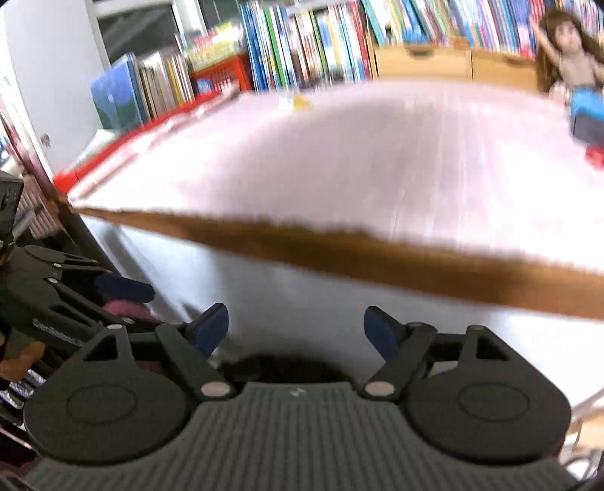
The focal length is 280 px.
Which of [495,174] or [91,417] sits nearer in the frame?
[91,417]

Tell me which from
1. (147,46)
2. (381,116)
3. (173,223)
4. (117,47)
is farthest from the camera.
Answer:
(147,46)

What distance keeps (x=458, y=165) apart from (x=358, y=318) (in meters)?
0.198

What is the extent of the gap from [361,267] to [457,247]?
0.080 m

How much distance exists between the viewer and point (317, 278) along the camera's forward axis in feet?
0.973

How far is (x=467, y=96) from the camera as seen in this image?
1.237 feet

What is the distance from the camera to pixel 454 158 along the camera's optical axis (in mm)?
216

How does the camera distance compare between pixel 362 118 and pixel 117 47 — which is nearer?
pixel 362 118

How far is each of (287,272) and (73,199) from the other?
442 mm

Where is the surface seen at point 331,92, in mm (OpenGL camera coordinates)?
(70, 312, -531)

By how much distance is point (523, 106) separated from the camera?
316 mm

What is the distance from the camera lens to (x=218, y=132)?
45.3 centimetres

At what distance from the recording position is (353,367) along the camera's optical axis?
40.1cm

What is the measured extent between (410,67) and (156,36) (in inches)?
37.29

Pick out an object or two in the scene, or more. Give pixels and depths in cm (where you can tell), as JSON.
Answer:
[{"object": "maroon sleeve", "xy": [125, 308]}, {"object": "small yellow scrap", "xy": [300, 102], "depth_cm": 42.4}, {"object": "worktop", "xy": [378, 257], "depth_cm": 18.5}]

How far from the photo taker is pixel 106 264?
0.754m

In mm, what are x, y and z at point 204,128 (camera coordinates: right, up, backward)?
(-187, 224, -510)

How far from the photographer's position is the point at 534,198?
152 millimetres
